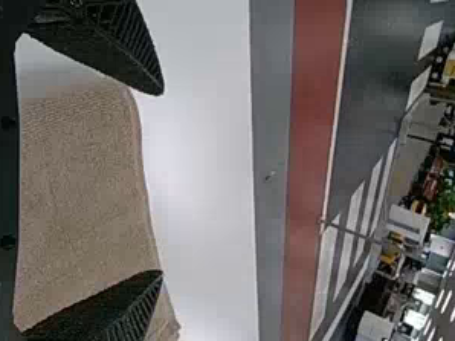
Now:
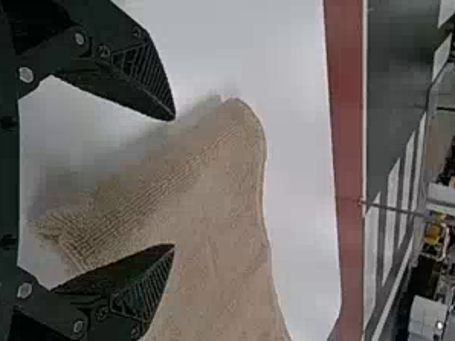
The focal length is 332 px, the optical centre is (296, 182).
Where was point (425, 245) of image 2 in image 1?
[381, 263]
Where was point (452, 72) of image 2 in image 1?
[427, 102]
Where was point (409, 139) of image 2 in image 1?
[377, 163]
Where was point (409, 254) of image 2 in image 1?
[365, 271]
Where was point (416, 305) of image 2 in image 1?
[364, 320]
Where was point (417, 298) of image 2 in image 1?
[366, 314]
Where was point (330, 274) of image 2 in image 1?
[247, 323]
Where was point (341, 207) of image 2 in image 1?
[299, 224]
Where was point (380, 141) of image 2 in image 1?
[347, 163]
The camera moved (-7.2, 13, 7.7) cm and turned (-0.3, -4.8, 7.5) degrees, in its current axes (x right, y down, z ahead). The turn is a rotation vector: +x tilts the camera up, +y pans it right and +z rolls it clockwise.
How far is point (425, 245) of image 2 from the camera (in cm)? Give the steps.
In image 1: (381, 263)
Lens distortion: small
Corrected for the turn = (381, 263) rotated by (0.3, 4.8, -7.5) degrees = (421, 249)
Parallax in x = 421 − 425 = -4 px, too small to triangulate
Depth by eye ≈ 891.4 cm
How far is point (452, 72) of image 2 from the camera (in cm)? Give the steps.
In image 1: (427, 102)
Lens distortion: small
Corrected for the turn = (427, 102) rotated by (0.3, 4.8, -7.5) degrees = (448, 78)
Parallax in y = 78 − 72 = 6 px, too small to triangulate
Depth by eye ≈ 792.2 cm
